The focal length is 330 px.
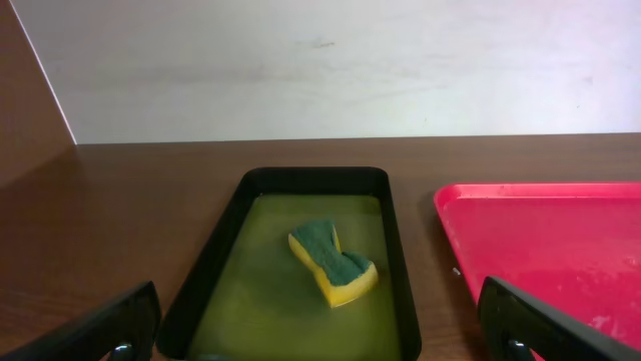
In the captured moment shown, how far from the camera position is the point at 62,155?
2.020ft

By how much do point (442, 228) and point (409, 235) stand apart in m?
0.043

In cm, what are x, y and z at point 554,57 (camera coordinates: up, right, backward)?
(20.3, 38.3, -52.9)

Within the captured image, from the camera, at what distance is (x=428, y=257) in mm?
340

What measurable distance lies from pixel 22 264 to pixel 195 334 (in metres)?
0.248

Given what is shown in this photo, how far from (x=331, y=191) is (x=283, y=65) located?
9.96 inches

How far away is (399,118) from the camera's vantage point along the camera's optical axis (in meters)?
0.597

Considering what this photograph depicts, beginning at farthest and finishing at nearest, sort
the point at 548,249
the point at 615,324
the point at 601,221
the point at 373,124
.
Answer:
the point at 373,124
the point at 601,221
the point at 548,249
the point at 615,324

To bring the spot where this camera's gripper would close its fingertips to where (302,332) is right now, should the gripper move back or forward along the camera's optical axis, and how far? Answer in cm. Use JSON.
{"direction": "forward", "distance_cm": 17.3}

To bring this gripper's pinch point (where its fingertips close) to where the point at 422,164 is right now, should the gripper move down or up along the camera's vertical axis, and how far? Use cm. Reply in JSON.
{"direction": "up", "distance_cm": 6.0}

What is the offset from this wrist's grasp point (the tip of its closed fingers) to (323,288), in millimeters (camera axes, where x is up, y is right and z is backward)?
(-63, 2, -199)

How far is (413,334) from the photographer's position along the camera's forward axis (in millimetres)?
230

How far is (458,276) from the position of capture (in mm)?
315

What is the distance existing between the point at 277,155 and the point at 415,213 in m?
0.264

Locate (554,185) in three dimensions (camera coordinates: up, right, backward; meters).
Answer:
(-0.005, 0.305, -0.423)

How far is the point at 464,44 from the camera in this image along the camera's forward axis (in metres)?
0.527

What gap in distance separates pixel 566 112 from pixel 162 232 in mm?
682

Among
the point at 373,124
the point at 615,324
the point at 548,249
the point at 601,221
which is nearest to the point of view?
the point at 615,324

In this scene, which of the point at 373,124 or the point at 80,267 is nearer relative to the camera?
the point at 80,267

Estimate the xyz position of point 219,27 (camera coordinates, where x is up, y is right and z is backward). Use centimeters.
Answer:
(25.4, -16.9, -53.5)

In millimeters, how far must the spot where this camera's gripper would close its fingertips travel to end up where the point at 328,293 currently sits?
200

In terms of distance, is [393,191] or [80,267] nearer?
[80,267]

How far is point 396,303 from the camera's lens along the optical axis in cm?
28.4

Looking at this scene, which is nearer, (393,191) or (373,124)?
(393,191)

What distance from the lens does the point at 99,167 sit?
0.561 m

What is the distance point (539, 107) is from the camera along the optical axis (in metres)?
0.573

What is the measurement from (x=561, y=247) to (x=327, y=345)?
0.271 m
